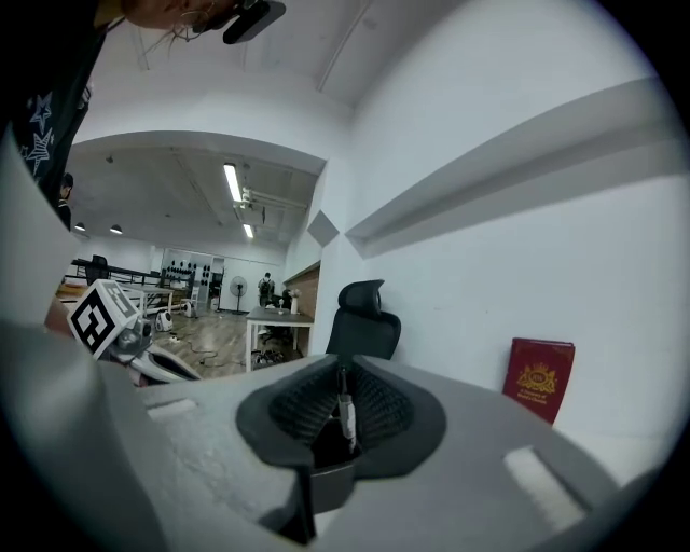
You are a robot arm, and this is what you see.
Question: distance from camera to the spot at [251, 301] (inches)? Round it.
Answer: About 200 inches from the camera.

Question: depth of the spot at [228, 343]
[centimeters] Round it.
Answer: Close to 247 centimeters.

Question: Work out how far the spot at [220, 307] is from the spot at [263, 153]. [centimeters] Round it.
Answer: About 555 centimeters.

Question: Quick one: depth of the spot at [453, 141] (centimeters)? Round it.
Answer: About 38 centimeters.

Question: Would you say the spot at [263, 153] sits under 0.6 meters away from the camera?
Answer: no

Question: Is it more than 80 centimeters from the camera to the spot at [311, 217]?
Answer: yes

